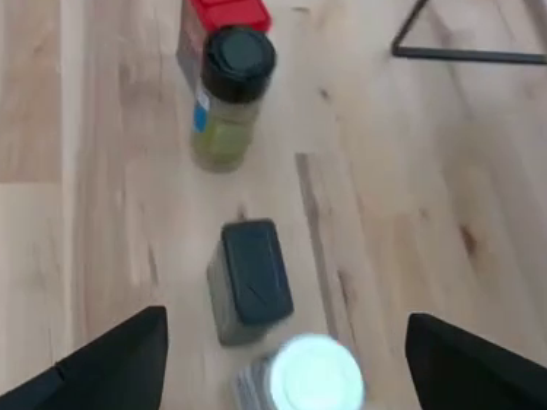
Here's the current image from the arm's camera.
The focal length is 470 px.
remaining stroke from the fingertips to the white-capped jar at (309, 390) ... 8.4 cm
left or right from the jaws to the white-capped jar at (309, 390) ... right
gripper-frame up/down to the white-capped jar at (309, 390) ... 8.0 cm down
